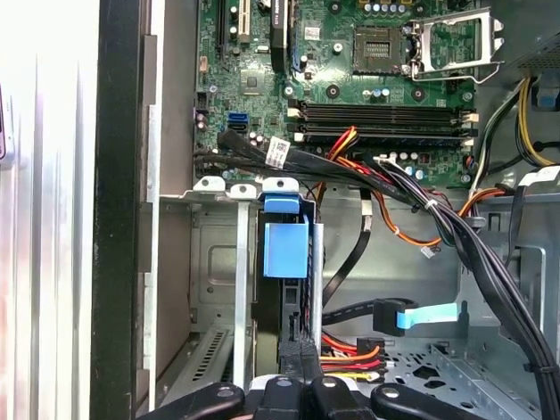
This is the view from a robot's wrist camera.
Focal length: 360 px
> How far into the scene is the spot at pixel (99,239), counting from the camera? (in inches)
6.0 inches
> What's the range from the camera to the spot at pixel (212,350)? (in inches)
10.4 inches
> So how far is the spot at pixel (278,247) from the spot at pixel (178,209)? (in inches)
5.2 inches
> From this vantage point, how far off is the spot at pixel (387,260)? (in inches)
12.9 inches
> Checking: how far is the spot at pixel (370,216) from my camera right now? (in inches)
10.4 inches
